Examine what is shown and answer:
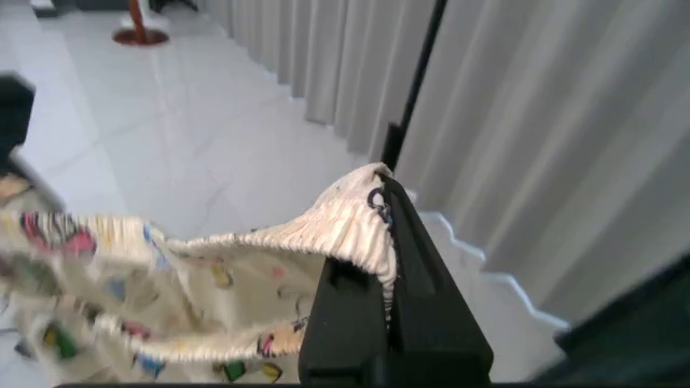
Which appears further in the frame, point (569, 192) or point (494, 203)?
point (494, 203)

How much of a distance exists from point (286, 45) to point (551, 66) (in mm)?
1614

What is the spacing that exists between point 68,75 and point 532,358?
9.451 feet

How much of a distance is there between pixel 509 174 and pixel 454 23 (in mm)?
604

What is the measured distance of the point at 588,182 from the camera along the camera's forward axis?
1.09 meters

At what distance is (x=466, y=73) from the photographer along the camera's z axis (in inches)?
51.85

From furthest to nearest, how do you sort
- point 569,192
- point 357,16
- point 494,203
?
point 357,16
point 494,203
point 569,192

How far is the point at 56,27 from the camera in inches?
105.43

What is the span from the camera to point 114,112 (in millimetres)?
1931

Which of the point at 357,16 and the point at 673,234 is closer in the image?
the point at 673,234

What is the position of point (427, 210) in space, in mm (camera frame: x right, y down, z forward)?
(409, 80, 1672)

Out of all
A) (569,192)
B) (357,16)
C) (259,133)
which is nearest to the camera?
(569,192)

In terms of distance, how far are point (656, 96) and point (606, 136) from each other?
15.0cm

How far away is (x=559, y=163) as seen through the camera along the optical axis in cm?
113.2

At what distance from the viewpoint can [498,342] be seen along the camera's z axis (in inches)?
48.51

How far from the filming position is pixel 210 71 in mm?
2467

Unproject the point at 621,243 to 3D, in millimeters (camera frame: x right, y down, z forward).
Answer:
(850, 149, 1043)

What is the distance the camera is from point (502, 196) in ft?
4.45

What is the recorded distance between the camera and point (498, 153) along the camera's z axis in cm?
130.9

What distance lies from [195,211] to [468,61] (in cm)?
126.0

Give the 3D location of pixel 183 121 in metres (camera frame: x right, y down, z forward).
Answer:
(-0.904, -0.416, 1.975)

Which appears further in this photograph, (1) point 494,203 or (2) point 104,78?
(2) point 104,78

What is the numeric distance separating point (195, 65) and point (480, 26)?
2044 millimetres
